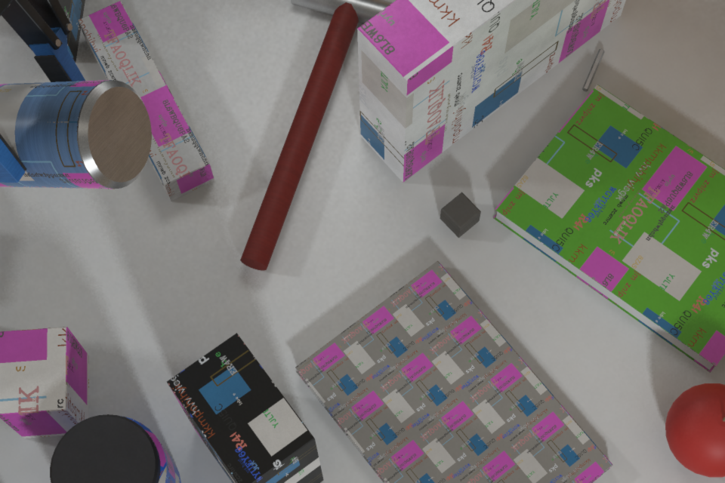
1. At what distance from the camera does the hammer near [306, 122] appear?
46.4 inches
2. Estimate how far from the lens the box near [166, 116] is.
46.0 inches
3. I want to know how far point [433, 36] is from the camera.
39.9 inches
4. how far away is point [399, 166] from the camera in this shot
45.6 inches
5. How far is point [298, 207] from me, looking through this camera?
46.3 inches
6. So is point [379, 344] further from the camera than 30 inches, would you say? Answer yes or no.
Yes
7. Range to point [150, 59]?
46.8 inches
